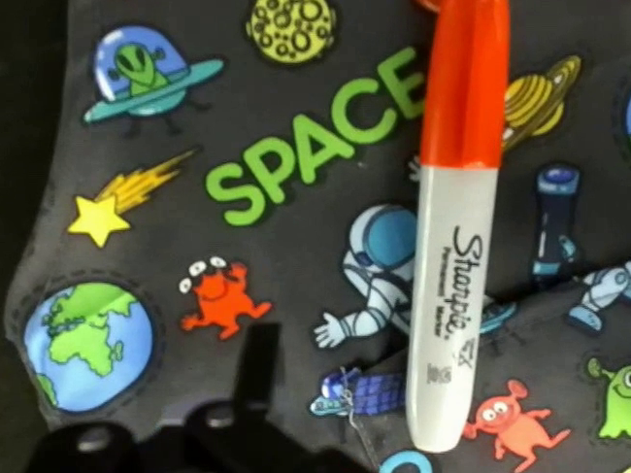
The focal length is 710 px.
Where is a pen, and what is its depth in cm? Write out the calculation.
Pixel: (467, 79)
Edge pixels: (418, 208), (493, 215)
Span in the image = √((493 - 418)² + (215 - 208)²) = 75 px
True span ≈ 2.1 cm
Distance from the camera = focal length · true span / span in the image = 710 · 2.1 / 75 = 19.9 cm
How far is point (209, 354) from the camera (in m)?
0.221
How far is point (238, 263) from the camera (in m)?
0.213
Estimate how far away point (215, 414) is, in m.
0.114
